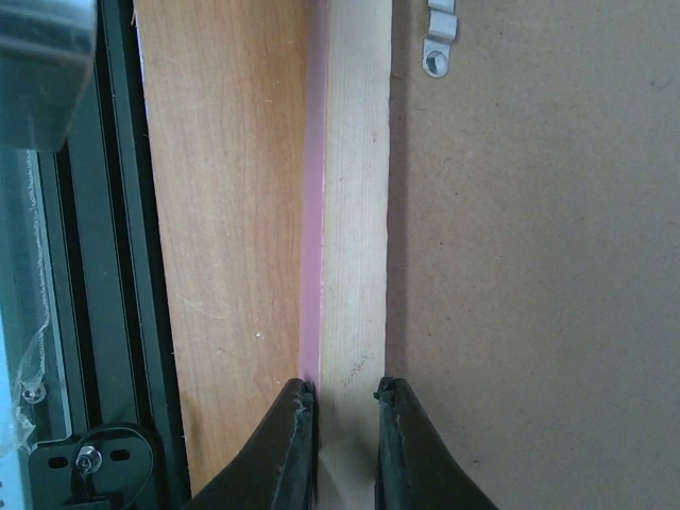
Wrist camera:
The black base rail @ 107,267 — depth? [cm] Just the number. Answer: 23.8
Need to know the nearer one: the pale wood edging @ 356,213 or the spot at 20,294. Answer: pale wood edging @ 356,213
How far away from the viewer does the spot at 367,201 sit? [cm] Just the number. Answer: 9.1
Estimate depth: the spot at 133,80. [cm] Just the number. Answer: 24.1
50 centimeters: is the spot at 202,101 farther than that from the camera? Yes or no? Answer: No
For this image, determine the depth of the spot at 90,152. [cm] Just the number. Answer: 23.7
